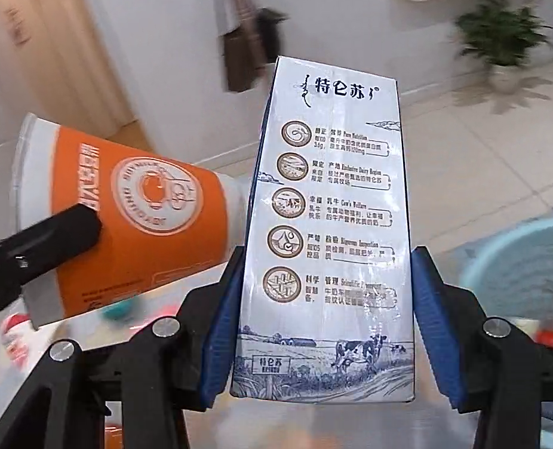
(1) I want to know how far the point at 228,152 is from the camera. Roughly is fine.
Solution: 194 cm.
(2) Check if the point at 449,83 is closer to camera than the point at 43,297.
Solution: no
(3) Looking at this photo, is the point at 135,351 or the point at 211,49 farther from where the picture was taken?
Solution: The point at 211,49.
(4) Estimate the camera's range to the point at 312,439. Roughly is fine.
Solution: That's 22 cm.
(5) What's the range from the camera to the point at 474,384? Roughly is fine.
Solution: It's about 7 cm away.
